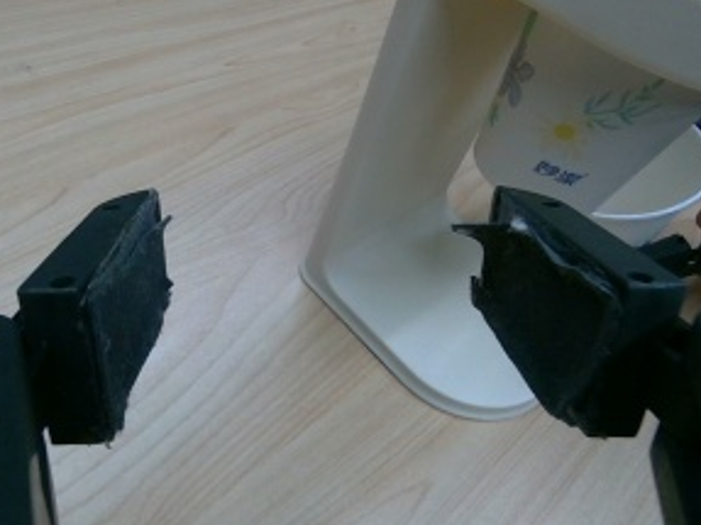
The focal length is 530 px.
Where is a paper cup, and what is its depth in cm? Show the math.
Pixel: (587, 115)
Edges: (499, 91), (649, 162)
Span in the image = √((649 - 499)² + (162 - 91)²) = 166 px
True span ≈ 5.3 cm
Distance from the camera = focal length × true span / span in the image = 530 × 5.3 / 166 = 16.9 cm
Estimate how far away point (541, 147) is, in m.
0.177
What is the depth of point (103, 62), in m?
0.372
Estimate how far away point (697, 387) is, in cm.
6.6
